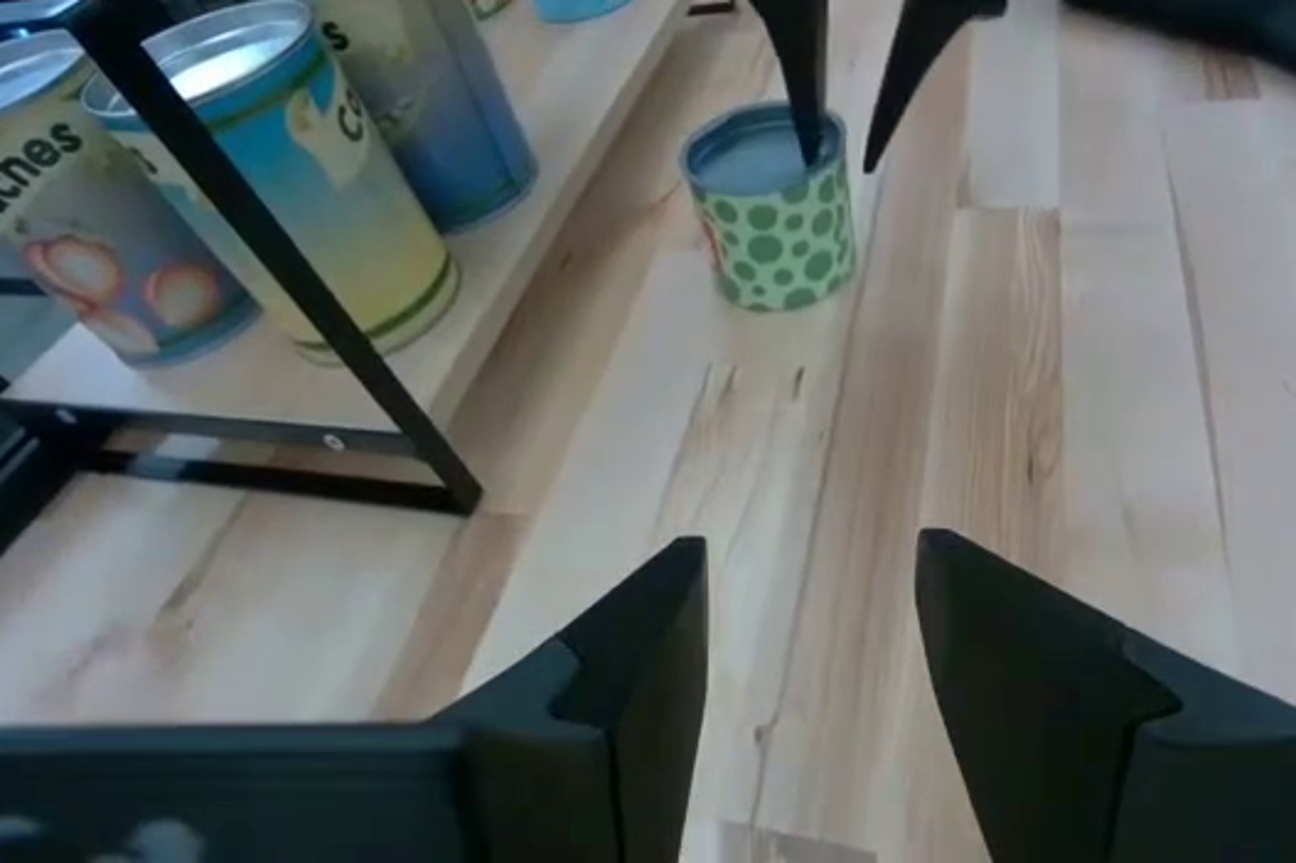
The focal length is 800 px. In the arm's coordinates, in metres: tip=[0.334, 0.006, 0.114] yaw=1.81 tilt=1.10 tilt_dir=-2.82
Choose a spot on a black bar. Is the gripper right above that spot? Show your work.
Black bar: at (276, 480)
Going straight down, the gripper lands at: (855, 835)
Offset right in the image ≈ -0.219 m
Offset up in the image ≈ 0.142 m
Image right, in the arm's axes = (cos(yaw), sin(yaw)) = (cos(1.81), sin(1.81)) = (-0.237, 0.972)
Image up, in the arm's axes = (-sin(yaw), cos(yaw)) = (-0.972, -0.237)
Move = offset right × image right + offset up × image up = -0.219 × (-0.237, 0.972) + 0.142 × (-0.972, -0.237) = (-0.086, -0.247) m
New position = tip + move = (0.334, 0.006) + (-0.086, -0.247) = (0.248, -0.241) m
Distance to move = √((-0.086)² + (-0.247)²) = 0.262 m
Lined up (within 0.02 m)? 0.262 ≥ 0.02, so no
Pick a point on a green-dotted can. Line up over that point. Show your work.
Green-dotted can: at (768, 200)
Going straight down, the gripper lands at: (855, 835)
Offset right in the image ≈ -0.008 m
Offset up in the image ≈ 0.198 m
Image right, in the arm's axes = (cos(yaw), sin(yaw)) = (cos(1.81), sin(1.81)) = (-0.237, 0.972)
Image up, in the arm's axes = (-sin(yaw), cos(yaw)) = (-0.972, -0.237)
Move = offset right × image right + offset up × image up = -0.008 × (-0.237, 0.972) + 0.198 × (-0.972, -0.237) = (-0.191, -0.055) m
New position = tip + move = (0.334, 0.006) + (-0.191, -0.055) = (0.143, -0.049) m
Distance to move = √((-0.191)² + (-0.055)²) = 0.199 m
Lined up already (within 0.02 m)? 0.199 ≥ 0.02, so no
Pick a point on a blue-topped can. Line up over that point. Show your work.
Blue-topped can: at (397, 28)
Going straight down, the gripper lands at: (855, 835)
Offset right in the image ≈ -0.127 m
Offset up in the image ≈ 0.227 m
Image right, in the arm's axes = (cos(yaw), sin(yaw)) = (cos(1.81), sin(1.81)) = (-0.237, 0.972)
Image up, in the arm's axes = (-sin(yaw), cos(yaw)) = (-0.972, -0.237)
Move = offset right × image right + offset up × image up = -0.127 × (-0.237, 0.972) + 0.227 × (-0.972, -0.237) = (-0.191, -0.177) m
New position = tip + move = (0.334, 0.006) + (-0.191, -0.177) = (0.143, -0.171) m
Distance to move = √((-0.191)² + (-0.177)²) = 0.260 m
Lined up already (within 0.02 m)? 0.260 ≥ 0.02, so no
